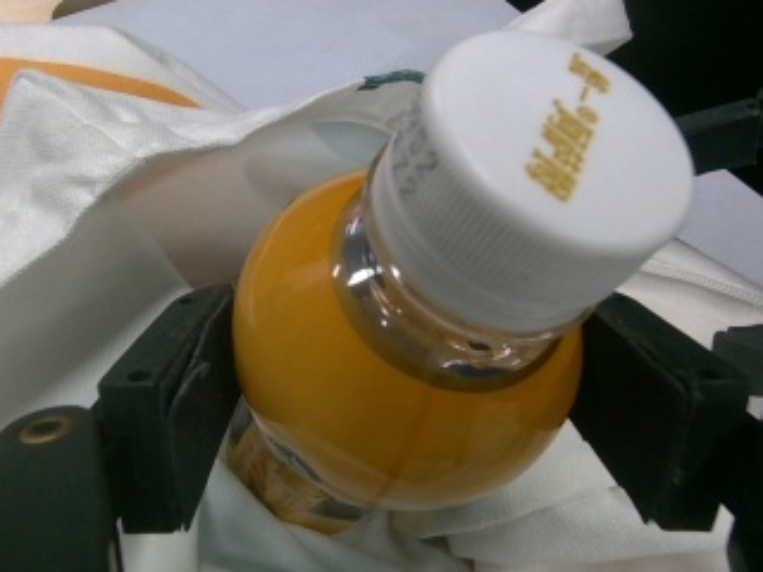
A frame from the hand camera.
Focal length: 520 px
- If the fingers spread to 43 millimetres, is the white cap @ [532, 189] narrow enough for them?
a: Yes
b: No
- a
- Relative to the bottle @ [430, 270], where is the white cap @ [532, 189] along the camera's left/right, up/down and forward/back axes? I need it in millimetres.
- right: 6 millimetres, then up: 6 millimetres, then back: 8 millimetres
